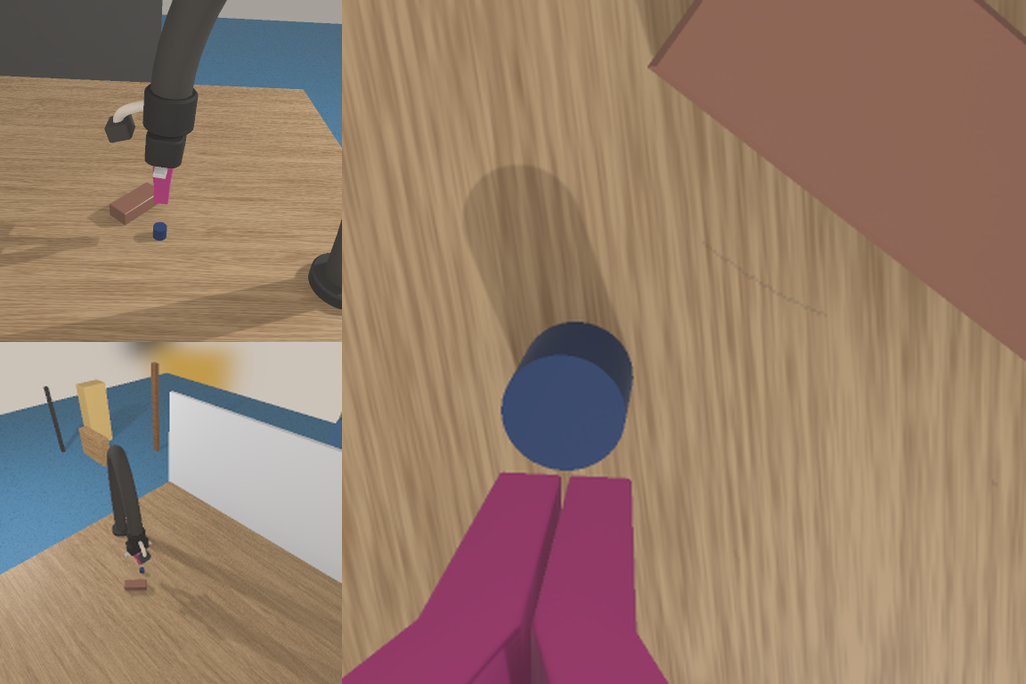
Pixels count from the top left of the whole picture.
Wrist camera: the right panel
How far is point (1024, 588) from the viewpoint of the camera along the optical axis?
18.5 centimetres

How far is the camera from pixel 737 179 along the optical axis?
0.523 feet

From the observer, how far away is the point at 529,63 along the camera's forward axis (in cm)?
15.4

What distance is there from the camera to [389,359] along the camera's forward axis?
0.171 metres

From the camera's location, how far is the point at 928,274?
0.457ft

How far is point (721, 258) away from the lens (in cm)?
16.4

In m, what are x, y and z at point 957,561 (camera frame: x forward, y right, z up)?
(0.183, 0.056, -0.045)

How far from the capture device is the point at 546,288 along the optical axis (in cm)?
16.6

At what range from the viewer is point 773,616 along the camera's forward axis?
7.39 inches

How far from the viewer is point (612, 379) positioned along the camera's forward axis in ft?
0.494

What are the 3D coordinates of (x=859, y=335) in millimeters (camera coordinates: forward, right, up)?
(168, 33, 1)
